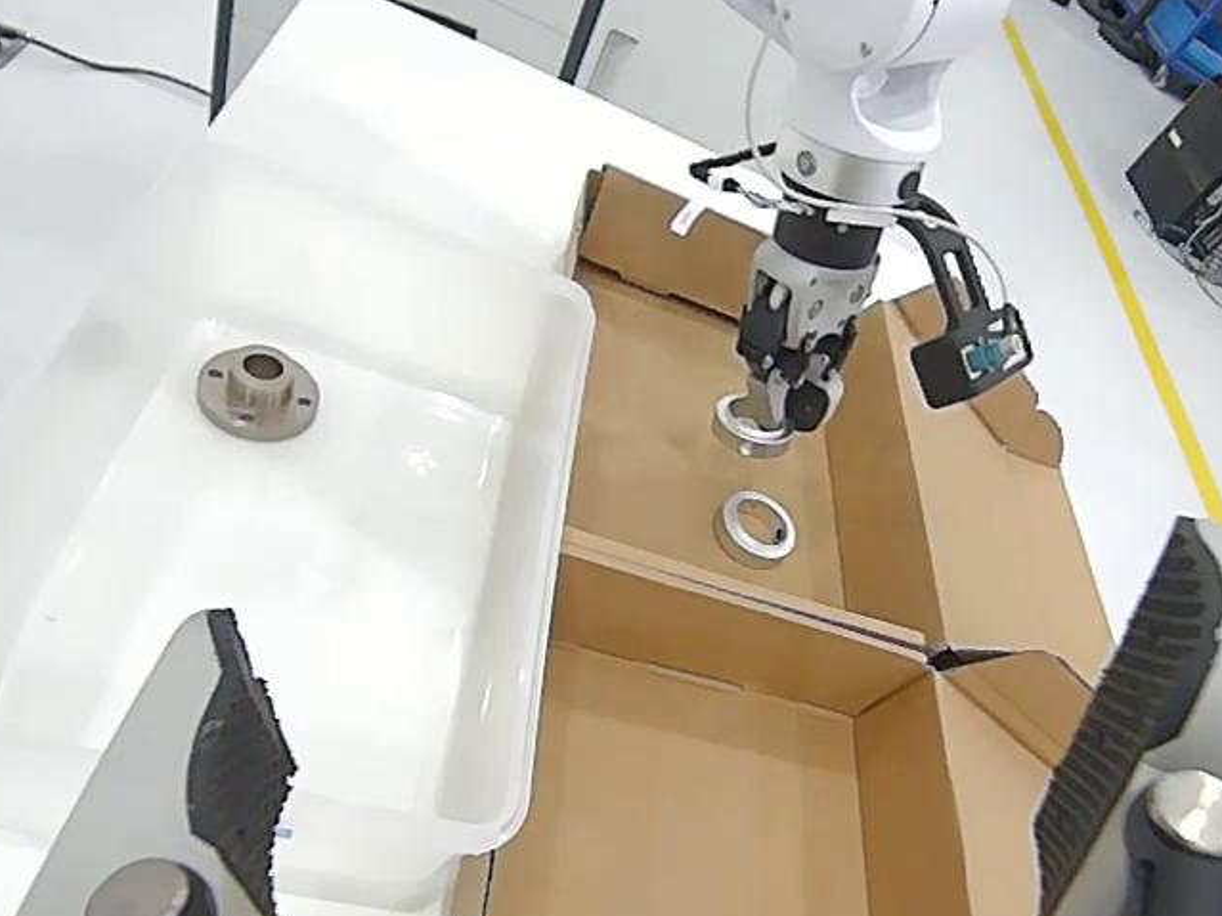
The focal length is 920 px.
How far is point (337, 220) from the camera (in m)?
0.438
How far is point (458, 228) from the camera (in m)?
0.614
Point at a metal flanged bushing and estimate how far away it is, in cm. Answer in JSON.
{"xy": [255, 392], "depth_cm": 43.8}
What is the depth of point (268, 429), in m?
0.447
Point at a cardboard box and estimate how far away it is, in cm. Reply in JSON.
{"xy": [763, 771], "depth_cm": 47.5}
